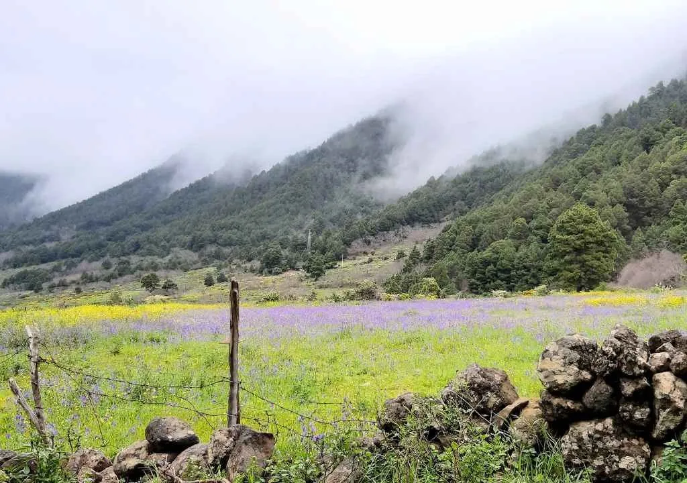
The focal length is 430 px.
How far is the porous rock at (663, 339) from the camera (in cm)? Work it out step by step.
Endpoints: (647, 341), (686, 341)
Real size ≈ 40.9 cm
Apparent size = 686 - 647 = 39 px
Distance from the camera = focal length · real size / apparent size = 430 · 40.9 / 39 = 450.9 cm
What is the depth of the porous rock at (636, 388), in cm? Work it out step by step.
Endpoints: (619, 387), (650, 387)
Real size ≈ 28.9 cm
Apparent size = 650 - 619 = 31 px
Distance from the camera = focal length · real size / apparent size = 430 · 28.9 / 31 = 400.9 cm
